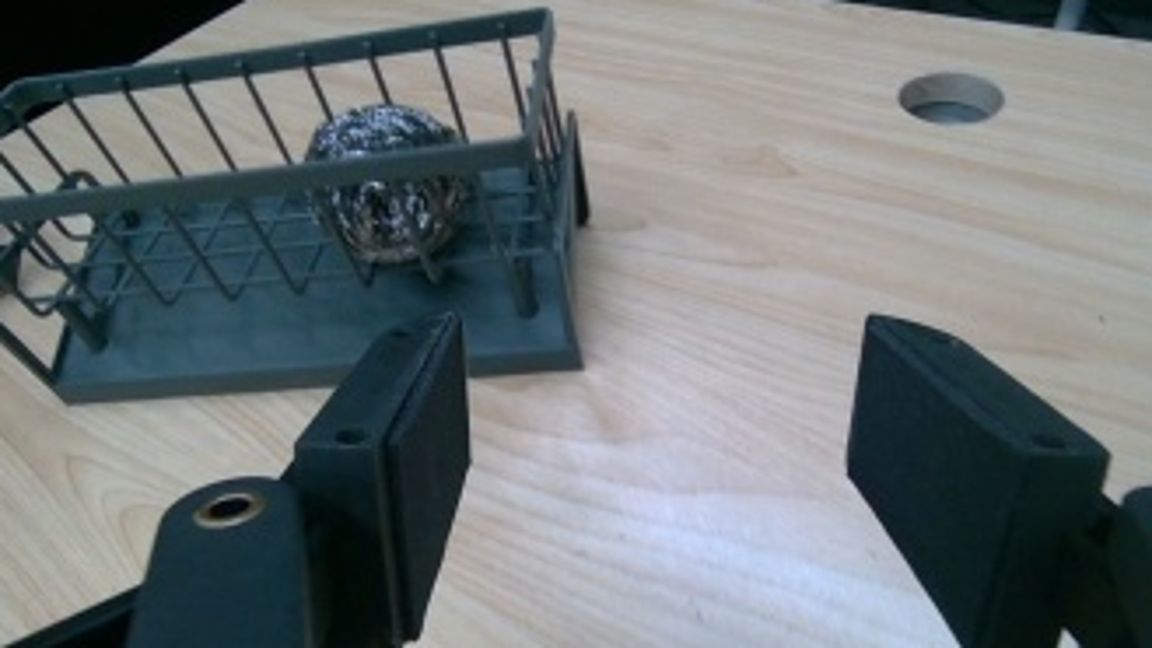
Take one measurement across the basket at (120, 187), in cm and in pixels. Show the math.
Actual size ≈ 13.3 cm
Opposite edges: (212, 57), (257, 386)
Size in the image = √((257 - 212)² + (386 - 57)²) = 332 px
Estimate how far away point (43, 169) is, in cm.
47.9
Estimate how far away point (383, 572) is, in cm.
7.3
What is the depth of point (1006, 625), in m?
0.08
